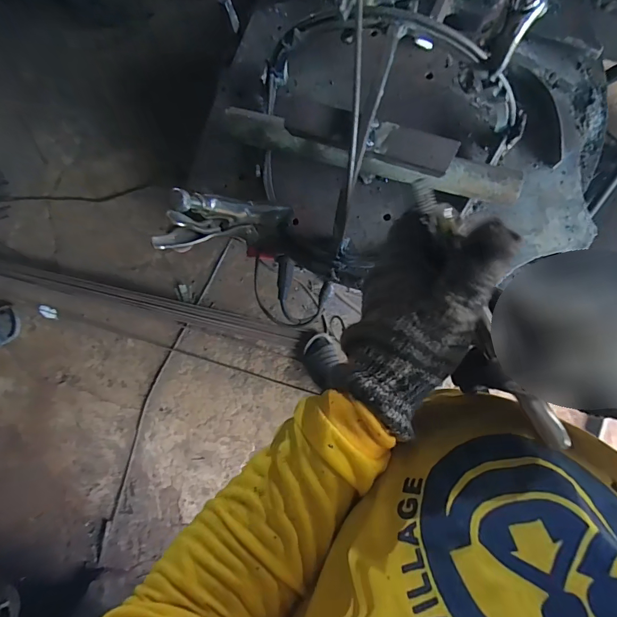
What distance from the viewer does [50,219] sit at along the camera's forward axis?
1310 mm

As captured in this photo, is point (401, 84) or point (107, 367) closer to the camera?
point (401, 84)

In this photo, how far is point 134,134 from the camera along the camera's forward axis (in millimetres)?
1277

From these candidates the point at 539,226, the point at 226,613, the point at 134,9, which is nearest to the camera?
the point at 226,613

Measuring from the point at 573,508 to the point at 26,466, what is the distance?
5.516 ft

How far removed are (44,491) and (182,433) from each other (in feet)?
1.934

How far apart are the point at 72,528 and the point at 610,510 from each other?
156.8 cm

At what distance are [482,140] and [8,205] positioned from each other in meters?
1.461

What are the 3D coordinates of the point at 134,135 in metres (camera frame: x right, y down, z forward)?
(-0.570, -0.568, 1.277)

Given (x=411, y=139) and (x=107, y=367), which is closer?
(x=411, y=139)

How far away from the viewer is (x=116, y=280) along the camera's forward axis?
1.330 meters

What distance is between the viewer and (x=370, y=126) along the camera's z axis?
0.318 m

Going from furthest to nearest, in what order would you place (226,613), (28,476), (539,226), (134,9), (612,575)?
(28,476), (134,9), (539,226), (226,613), (612,575)

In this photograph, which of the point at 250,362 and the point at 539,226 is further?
the point at 250,362

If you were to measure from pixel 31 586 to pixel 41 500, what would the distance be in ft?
0.983

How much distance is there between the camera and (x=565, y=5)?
1.427 ft

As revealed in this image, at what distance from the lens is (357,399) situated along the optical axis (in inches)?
9.60

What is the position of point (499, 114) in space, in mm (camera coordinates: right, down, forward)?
(177, -180, 361)

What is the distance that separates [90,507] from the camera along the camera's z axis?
1.266 metres

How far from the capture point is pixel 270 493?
0.819ft

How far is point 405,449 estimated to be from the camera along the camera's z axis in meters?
0.272

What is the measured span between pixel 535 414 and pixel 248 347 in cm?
109.1

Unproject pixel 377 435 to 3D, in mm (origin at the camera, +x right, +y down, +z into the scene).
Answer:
(43, 78, 240)
